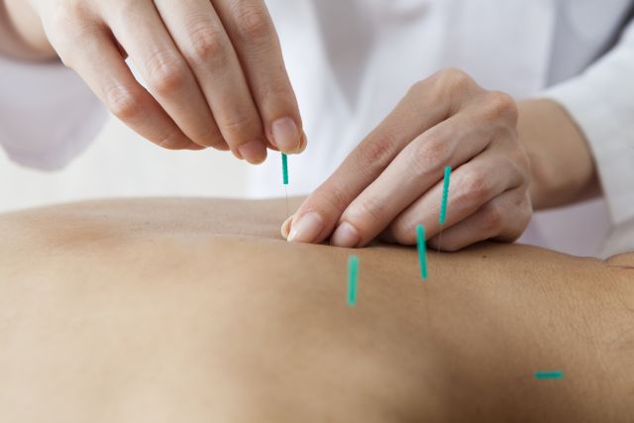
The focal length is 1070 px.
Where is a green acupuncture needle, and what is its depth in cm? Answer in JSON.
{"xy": [444, 202], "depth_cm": 41.1}
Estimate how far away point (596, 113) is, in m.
0.55
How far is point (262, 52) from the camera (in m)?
0.39
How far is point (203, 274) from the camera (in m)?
0.35
